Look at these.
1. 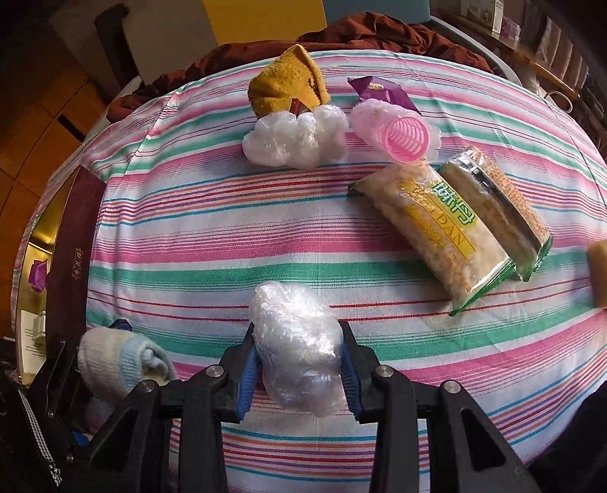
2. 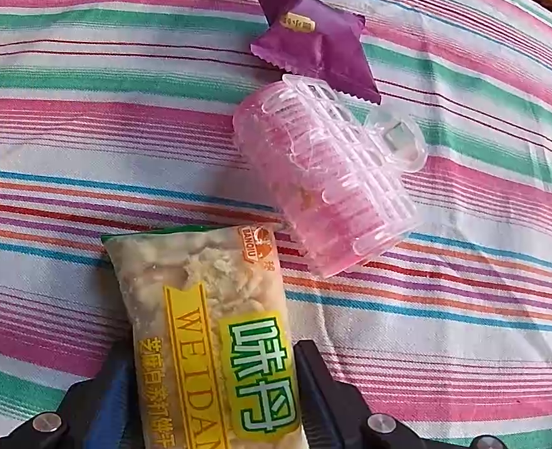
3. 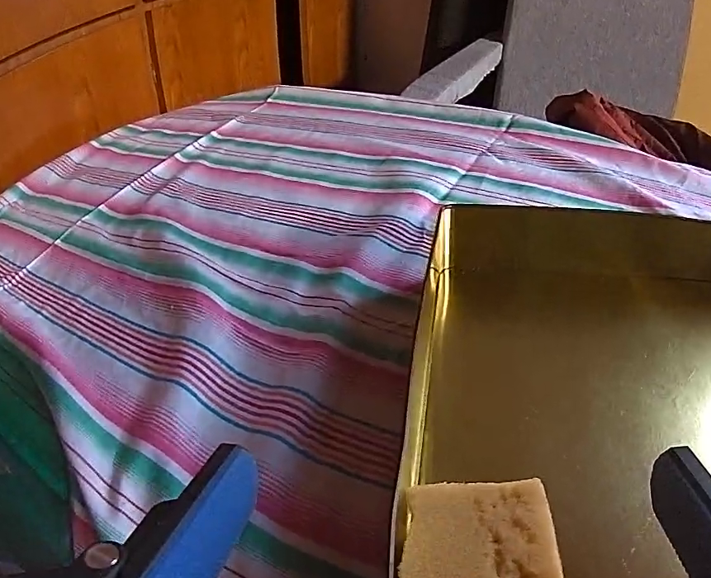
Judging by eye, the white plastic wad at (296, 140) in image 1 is 5.3 inches from the camera.
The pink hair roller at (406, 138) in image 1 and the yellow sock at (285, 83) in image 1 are 3.9 inches apart.
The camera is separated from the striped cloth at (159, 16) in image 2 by 6.7 inches.
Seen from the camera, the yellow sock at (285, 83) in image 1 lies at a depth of 5.5 inches.
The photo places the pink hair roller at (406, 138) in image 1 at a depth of 4.9 inches.
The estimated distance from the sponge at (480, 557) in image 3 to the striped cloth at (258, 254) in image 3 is 11.1 inches.
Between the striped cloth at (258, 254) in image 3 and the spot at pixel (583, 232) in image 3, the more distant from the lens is the striped cloth at (258, 254) in image 3.
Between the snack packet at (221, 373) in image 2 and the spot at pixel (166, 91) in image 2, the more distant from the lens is the spot at pixel (166, 91) in image 2.
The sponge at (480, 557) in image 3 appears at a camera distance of 6.3 inches.
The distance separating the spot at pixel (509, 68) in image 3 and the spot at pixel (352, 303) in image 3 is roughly 33.7 inches.
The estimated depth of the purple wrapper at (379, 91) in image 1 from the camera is 5.8 inches.
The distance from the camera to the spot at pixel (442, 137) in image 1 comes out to 6.2 inches.
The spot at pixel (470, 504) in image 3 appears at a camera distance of 7.2 inches.
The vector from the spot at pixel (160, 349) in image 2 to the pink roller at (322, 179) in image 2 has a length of 2.7 inches.
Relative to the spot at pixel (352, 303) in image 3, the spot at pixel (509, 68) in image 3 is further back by 25.0 inches.
